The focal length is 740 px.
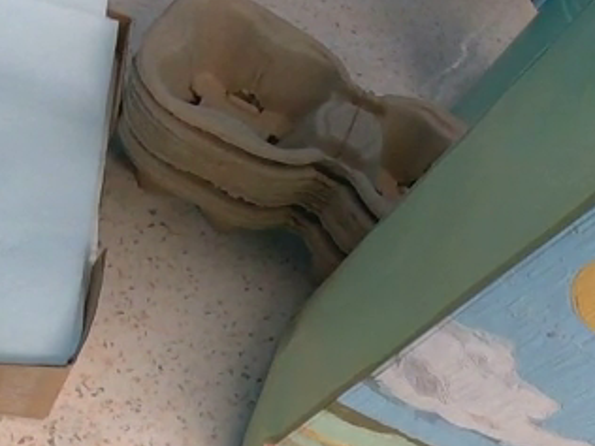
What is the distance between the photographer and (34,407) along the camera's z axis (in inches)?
12.76

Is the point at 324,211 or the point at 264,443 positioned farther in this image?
the point at 324,211

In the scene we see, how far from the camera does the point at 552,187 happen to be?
186 millimetres

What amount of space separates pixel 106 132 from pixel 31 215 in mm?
64

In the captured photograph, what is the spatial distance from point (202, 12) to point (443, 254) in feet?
0.727

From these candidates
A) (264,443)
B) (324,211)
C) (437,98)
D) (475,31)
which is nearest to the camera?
(264,443)

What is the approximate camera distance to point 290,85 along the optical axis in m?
0.420

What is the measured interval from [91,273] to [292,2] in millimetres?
325

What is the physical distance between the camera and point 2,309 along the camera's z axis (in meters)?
0.312

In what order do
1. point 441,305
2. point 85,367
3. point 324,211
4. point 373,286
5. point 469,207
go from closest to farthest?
point 441,305 < point 469,207 < point 373,286 < point 85,367 < point 324,211

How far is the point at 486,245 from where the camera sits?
8.06 inches

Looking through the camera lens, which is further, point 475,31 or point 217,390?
point 475,31

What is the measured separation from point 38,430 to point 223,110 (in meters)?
0.188

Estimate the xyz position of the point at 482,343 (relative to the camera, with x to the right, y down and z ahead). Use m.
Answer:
(0.054, 0.035, 0.207)

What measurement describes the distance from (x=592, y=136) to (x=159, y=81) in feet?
0.739

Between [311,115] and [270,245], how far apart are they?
0.090 meters

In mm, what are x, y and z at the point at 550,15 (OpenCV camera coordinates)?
(172, -141, 493)

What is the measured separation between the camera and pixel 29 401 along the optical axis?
0.317 metres

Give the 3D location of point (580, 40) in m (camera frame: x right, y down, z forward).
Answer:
(0.087, -0.056, 0.220)

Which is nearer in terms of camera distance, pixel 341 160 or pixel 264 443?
pixel 264 443

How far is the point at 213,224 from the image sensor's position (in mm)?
433

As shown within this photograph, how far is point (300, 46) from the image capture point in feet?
1.350

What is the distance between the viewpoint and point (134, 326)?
380 mm
